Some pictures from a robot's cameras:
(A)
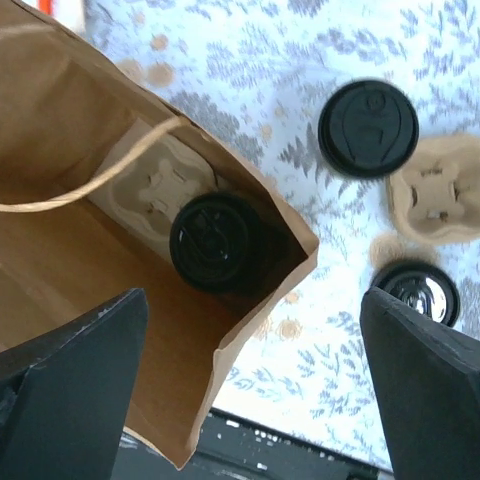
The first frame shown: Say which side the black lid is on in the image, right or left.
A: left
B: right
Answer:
B: right
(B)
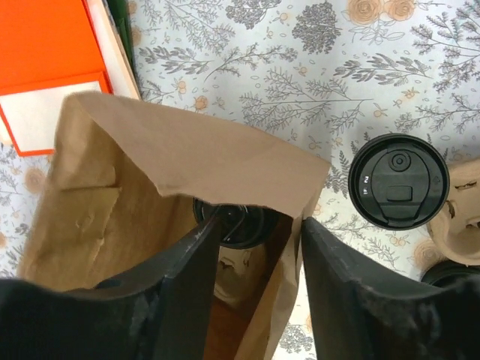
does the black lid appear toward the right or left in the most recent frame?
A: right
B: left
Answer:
A: right
